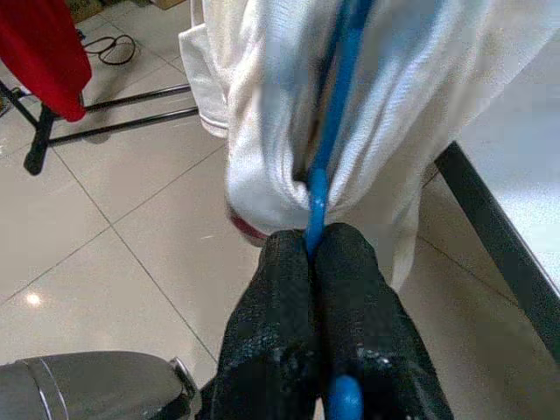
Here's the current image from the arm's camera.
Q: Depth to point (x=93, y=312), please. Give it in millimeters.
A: Roughly 861 mm.
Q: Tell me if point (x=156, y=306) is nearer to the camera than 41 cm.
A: no
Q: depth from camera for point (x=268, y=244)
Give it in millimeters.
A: It's 83 mm away.
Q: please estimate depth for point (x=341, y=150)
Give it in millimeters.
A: I'd estimate 90 mm.
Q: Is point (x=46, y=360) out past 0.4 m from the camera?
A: no
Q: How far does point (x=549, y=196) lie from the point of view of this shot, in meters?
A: About 0.226 m from the camera.
